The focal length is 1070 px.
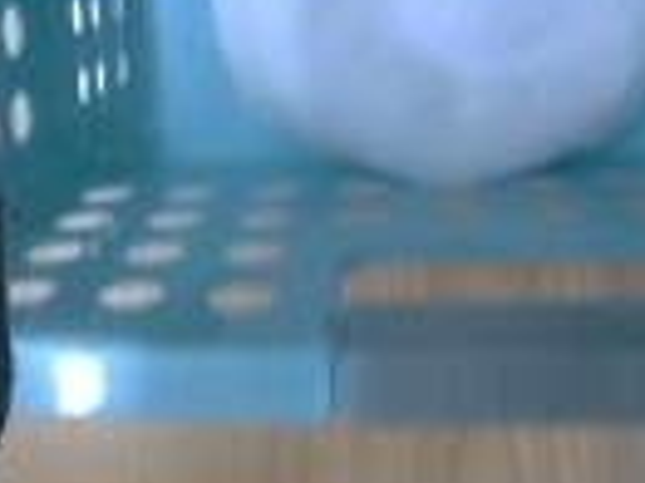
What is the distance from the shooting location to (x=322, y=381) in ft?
0.43

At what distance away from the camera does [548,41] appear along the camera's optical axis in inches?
7.06

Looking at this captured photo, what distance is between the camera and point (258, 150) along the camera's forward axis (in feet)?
0.67

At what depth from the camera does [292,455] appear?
225 mm

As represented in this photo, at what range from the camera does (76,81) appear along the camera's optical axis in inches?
8.01

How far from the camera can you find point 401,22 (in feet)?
0.58

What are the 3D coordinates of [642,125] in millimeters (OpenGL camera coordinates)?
(59, 22, -200)

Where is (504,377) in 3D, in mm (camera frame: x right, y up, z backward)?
(22, -16, -129)

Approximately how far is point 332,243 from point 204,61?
5.6cm

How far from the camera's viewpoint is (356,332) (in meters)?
0.13

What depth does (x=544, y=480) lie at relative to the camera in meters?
0.22

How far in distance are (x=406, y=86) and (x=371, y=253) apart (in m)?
0.04

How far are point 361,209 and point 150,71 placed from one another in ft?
0.17

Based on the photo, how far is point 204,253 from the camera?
0.16 meters

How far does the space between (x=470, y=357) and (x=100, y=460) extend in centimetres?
12.2

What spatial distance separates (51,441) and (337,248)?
97mm

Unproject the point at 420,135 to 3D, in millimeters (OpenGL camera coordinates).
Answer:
(17, 18, -184)

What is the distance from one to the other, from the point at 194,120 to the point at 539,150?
6.5 centimetres
